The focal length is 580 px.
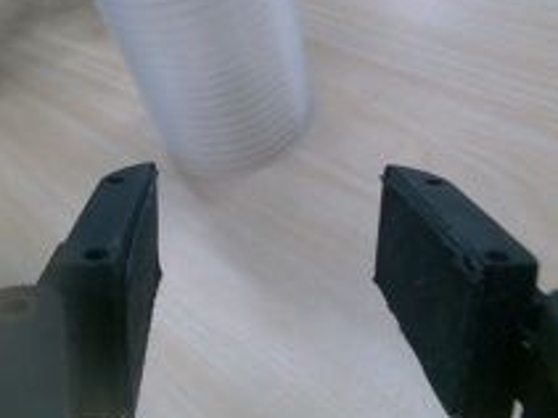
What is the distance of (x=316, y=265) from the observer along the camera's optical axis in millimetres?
206

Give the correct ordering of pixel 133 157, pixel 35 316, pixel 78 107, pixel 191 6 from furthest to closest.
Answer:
pixel 78 107
pixel 133 157
pixel 191 6
pixel 35 316

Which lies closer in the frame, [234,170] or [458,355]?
[458,355]

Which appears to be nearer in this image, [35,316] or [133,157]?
[35,316]

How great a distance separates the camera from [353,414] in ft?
0.572

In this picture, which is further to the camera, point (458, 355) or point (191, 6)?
point (191, 6)

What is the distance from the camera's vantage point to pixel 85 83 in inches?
11.74

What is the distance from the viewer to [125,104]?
0.282m

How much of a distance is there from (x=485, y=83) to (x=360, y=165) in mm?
65

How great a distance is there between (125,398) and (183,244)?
143 millimetres

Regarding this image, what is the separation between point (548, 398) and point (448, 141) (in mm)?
169

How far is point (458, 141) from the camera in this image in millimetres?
229

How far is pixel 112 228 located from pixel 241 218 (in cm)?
14.4

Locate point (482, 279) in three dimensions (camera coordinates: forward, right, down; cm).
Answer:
(7.4, 2.5, 0.8)

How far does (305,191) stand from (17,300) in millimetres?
166

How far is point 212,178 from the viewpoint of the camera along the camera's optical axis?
0.240 meters

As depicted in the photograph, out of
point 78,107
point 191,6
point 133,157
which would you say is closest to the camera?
point 191,6

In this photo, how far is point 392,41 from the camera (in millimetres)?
272

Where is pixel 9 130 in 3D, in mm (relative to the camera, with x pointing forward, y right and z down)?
(287, -142, -41)

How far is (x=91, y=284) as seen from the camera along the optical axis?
73 mm

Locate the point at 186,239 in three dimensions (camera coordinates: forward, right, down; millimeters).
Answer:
(223, -37, 12)

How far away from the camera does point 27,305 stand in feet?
0.219
